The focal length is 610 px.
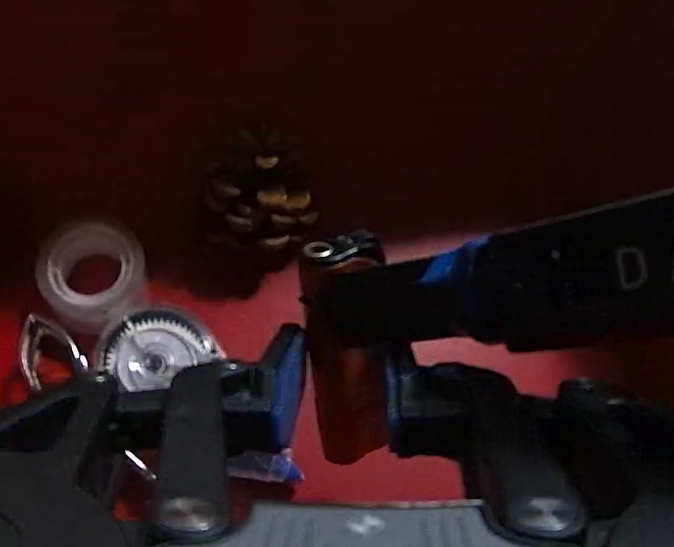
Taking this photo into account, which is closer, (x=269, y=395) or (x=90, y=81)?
(x=269, y=395)

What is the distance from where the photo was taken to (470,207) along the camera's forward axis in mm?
267

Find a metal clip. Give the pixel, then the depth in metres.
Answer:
[33,350], 0.198 metres

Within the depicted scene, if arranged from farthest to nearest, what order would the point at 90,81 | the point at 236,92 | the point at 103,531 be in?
1. the point at 236,92
2. the point at 90,81
3. the point at 103,531

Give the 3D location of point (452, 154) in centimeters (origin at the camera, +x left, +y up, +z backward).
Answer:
(-5.2, 5.3, -26.7)

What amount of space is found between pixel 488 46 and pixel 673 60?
0.074 meters

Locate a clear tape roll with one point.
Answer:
(92, 270)

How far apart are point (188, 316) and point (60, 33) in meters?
0.107

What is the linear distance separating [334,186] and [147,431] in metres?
0.176

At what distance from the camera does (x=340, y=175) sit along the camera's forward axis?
258 mm

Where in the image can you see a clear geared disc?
(155, 348)

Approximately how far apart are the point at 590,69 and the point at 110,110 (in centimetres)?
19.7

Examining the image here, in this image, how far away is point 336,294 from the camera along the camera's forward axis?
0.436 feet

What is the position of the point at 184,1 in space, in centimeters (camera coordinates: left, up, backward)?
(4.8, 8.2, -17.0)

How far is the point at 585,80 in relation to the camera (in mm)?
243

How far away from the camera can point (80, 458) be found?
0.072m

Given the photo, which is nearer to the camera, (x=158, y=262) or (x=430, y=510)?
(x=430, y=510)

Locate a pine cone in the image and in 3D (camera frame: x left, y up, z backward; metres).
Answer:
(259, 188), at (0.028, 0.030, -0.214)

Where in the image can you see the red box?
(270, 37)

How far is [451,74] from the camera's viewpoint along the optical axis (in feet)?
0.749

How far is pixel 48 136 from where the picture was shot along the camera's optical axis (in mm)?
197

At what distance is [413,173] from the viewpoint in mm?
268
